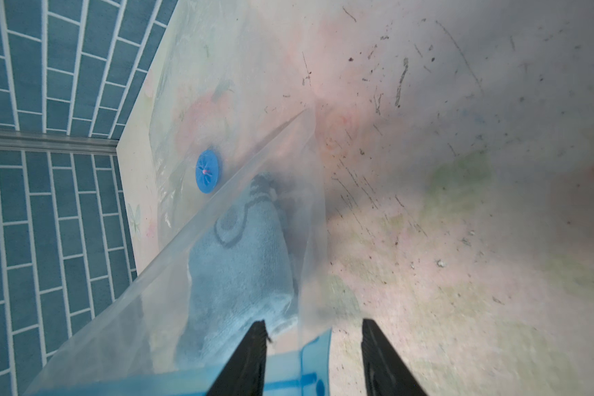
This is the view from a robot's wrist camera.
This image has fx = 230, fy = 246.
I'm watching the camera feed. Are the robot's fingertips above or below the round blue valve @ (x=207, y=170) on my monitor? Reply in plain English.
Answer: The robot's fingertips appear below the round blue valve @ (x=207, y=170) in the photo.
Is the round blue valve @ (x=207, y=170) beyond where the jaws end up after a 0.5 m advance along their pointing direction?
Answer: No.
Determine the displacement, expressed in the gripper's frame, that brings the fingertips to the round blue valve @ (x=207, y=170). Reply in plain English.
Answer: The TCP reaches the round blue valve @ (x=207, y=170) after a tool-frame translation of 0.142 m to the left, 0.023 m down and 0.241 m forward.
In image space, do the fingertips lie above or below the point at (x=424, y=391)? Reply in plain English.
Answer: In the camera image, the fingertips are above the point at (x=424, y=391).
